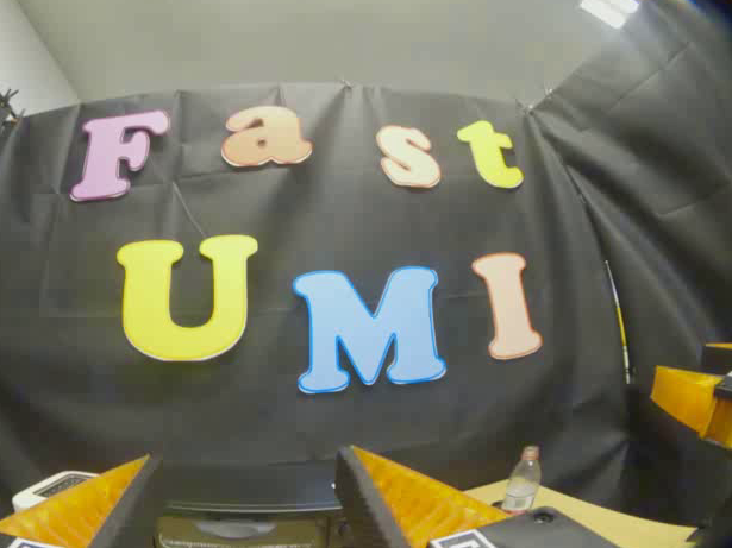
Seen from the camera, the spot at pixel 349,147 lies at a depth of 44.2 inches.
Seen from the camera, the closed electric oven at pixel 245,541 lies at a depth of 17.0 inches.
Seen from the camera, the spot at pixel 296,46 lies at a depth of 86.6 inches.
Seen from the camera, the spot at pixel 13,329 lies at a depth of 25.3 inches.
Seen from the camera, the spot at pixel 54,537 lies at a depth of 2.0 inches.
